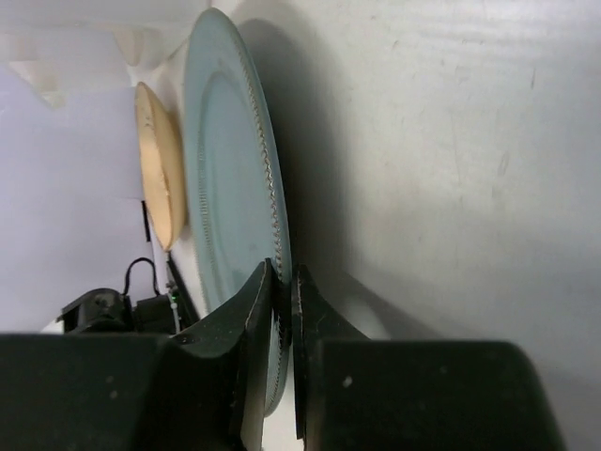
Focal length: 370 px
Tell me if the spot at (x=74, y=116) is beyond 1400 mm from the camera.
Nope
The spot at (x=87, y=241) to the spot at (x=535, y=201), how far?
832 mm
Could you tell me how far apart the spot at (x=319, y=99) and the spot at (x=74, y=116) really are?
657 mm
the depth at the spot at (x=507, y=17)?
80 mm
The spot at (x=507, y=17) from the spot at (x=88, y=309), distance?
526 mm
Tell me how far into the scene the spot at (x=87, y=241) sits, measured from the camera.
752 mm
